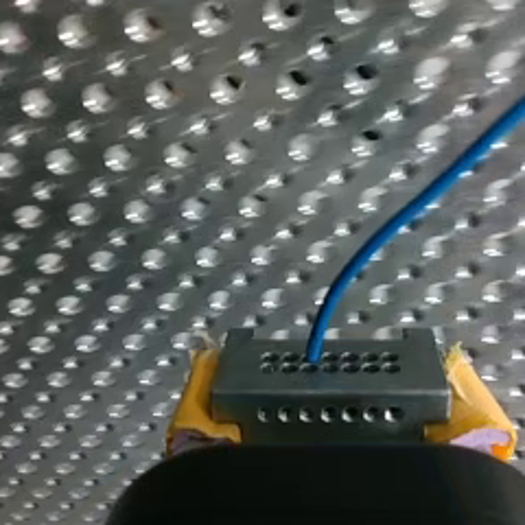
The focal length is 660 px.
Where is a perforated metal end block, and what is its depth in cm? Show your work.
Position in the image: (368, 397)
Edges: (212, 387), (447, 384)
Span in the image = √((447 - 212)² + (387 - 384)²) = 235 px
Actual span ≈ 4.0 cm
Distance = focal length · actual span / span in the image = 660 · 4.0 / 235 = 11.2 cm
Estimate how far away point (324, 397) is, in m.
0.111
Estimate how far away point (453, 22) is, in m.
0.180
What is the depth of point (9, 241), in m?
0.240
